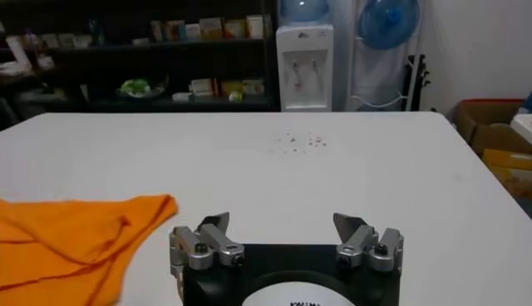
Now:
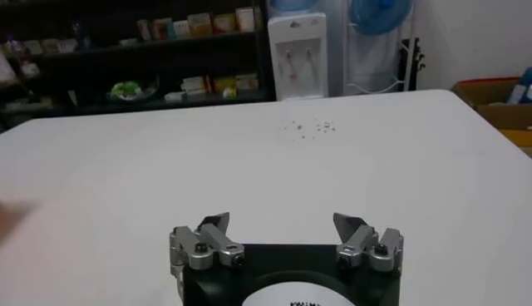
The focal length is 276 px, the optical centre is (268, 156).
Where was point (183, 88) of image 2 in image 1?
[191, 89]
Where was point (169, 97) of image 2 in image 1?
[176, 97]
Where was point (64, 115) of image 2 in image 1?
[74, 107]
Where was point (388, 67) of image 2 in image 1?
[393, 82]
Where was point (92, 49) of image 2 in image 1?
[106, 46]
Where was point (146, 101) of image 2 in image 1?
[154, 99]
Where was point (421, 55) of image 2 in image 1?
[426, 72]
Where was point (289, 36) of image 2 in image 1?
[296, 46]
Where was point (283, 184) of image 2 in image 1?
[271, 194]
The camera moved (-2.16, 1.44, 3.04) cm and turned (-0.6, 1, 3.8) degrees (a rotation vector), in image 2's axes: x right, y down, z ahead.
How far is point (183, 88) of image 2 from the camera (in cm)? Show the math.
Same point in image 1: (191, 89)
Lens distortion: small
Corrected for the turn = (191, 89) rotated by (0.6, -1, -3.8) degrees = (181, 91)
Disparity in y = 91 - 88 = 3 px, too small to triangulate
Depth ≈ 187.3 cm
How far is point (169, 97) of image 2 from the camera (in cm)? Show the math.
Same point in image 1: (176, 97)
Lens distortion: small
Corrected for the turn = (176, 97) rotated by (0.6, -1, -3.8) degrees = (167, 100)
Disparity in y = 100 - 97 = 3 px, too small to triangulate
Depth ≈ 183.0 cm
